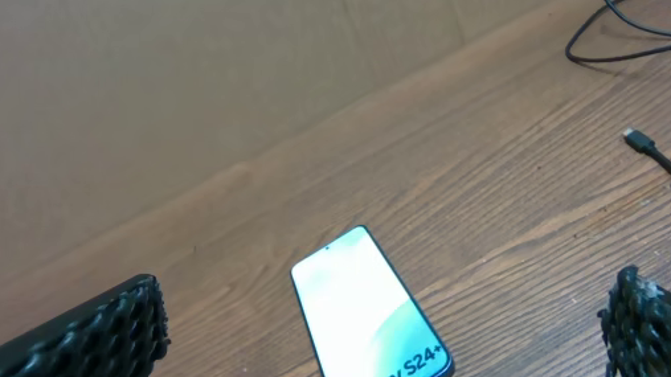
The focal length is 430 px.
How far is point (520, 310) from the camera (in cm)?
26.1
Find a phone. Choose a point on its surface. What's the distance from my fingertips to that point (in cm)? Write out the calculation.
Where the fingertips would meet: at (370, 298), depth ≈ 9.5 cm
Phone: at (377, 344), depth ≈ 26.9 cm
Forward = object depth - fingertip depth = 26.9 - 9.5 = 17.4 cm
Right of the fingertips ≈ 0.3 cm
Down from the fingertips ≈ 9.1 cm
Distance = sqrt(forward^2 + right^2 + down^2) = sqrt(17.4^2 + 0.3^2 + 9.1^2) = 19.6 cm
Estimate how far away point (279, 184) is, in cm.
51.5
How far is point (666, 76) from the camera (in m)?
0.395
